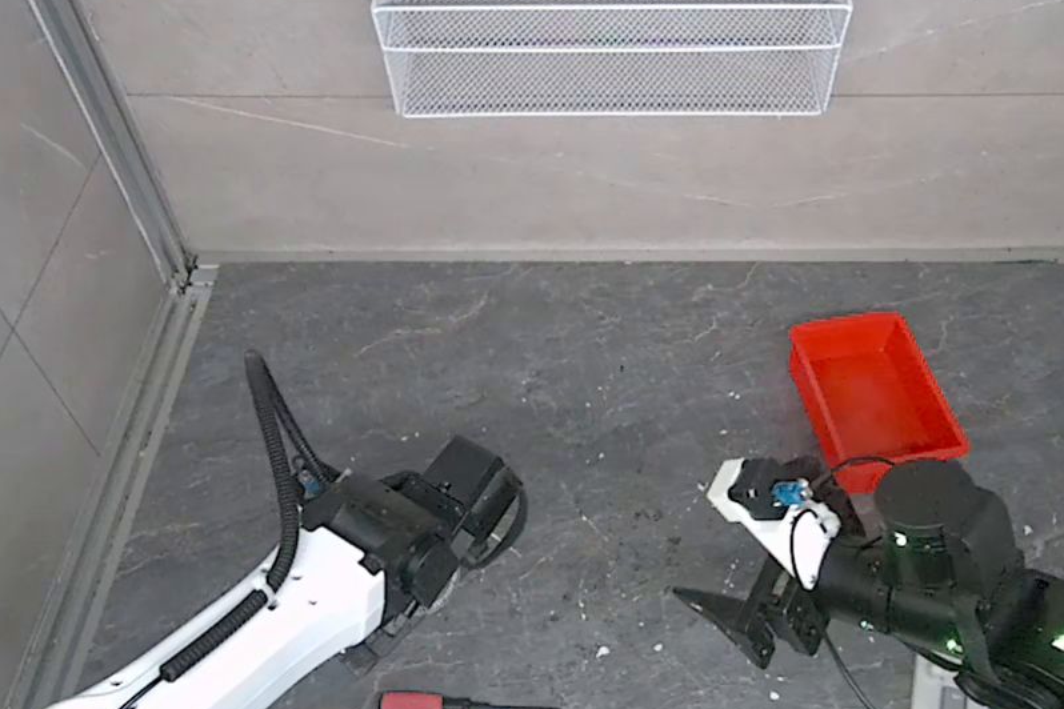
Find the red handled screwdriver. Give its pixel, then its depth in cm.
(394, 705), 85.8 cm
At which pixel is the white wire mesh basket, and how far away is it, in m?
(730, 29), 0.912 m
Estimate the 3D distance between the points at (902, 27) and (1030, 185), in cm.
29.9
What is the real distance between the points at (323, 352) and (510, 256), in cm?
26.7
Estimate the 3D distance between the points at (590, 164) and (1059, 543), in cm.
66.0
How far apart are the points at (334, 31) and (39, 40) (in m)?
0.292
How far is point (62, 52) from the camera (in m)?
1.004
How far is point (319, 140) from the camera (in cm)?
113.1
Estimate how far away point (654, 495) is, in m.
1.016
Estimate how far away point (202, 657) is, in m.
0.471
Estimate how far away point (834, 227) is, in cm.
123.8
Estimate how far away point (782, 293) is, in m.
1.203
